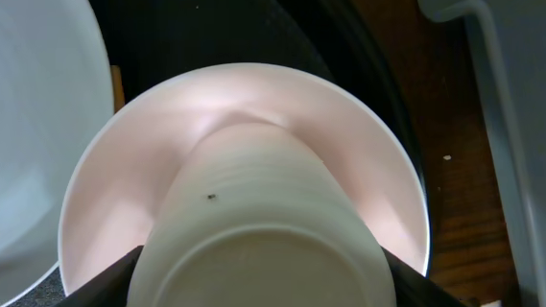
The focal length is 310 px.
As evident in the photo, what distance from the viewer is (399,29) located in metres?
0.15

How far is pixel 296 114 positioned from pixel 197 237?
0.07m

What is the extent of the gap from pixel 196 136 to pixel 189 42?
48mm

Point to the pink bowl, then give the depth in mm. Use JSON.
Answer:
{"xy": [126, 178], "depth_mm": 113}

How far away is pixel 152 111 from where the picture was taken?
10.2 cm

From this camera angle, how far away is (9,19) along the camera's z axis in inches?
5.07

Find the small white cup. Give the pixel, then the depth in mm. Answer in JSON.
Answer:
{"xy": [265, 217], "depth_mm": 65}

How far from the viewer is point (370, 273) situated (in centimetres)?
6.8

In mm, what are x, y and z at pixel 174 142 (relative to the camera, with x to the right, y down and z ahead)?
(-38, -4, 117)

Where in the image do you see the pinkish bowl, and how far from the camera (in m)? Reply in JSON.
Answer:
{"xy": [240, 92], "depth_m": 0.107}

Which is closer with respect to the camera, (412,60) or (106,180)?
(106,180)

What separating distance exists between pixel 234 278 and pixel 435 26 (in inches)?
5.87

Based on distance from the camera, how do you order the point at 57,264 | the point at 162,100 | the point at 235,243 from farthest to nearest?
1. the point at 57,264
2. the point at 162,100
3. the point at 235,243

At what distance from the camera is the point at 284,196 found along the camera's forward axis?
0.07m

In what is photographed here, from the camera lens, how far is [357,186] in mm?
123

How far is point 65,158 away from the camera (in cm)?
13.8

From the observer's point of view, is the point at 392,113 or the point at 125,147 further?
the point at 392,113

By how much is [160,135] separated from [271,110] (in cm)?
4.1

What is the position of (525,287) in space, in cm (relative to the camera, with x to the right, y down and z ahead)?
(12.3, 6.6, 15.7)

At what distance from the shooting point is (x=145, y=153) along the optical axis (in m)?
0.11
